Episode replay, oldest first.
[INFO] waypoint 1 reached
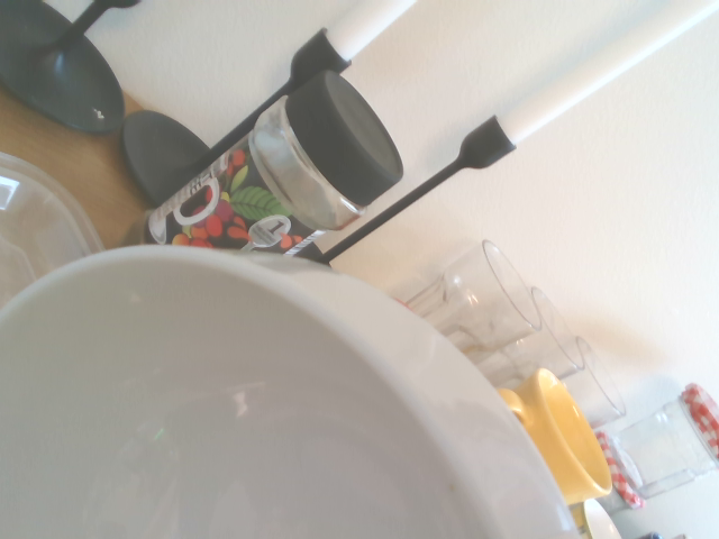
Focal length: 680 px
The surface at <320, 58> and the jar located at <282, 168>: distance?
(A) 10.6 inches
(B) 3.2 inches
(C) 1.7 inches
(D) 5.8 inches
D

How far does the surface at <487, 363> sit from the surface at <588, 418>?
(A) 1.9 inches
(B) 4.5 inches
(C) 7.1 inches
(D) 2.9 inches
B

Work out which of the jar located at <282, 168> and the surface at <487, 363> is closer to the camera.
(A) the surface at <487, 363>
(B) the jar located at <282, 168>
B

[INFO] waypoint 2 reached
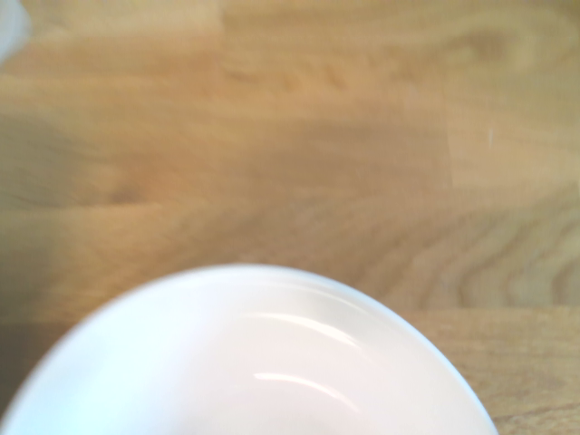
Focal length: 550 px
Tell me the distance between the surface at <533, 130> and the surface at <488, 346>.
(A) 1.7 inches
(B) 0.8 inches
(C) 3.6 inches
C

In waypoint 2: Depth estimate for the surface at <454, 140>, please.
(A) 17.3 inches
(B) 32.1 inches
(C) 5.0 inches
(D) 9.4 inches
D

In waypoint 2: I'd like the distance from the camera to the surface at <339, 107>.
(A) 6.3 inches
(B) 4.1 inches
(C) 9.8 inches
C

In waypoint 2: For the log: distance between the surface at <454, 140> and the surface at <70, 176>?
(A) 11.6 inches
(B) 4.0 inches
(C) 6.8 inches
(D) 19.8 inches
C

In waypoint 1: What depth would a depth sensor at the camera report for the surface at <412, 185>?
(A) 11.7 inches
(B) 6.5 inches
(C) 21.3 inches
C

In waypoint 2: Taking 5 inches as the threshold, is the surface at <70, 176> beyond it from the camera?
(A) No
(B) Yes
B

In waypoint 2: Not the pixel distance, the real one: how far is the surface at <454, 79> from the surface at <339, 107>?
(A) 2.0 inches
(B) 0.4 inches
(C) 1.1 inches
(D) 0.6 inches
A

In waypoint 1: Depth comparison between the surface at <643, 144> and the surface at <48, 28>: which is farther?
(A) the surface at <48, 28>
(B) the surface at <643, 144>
B

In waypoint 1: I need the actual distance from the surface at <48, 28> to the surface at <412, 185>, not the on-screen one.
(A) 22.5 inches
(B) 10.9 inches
B

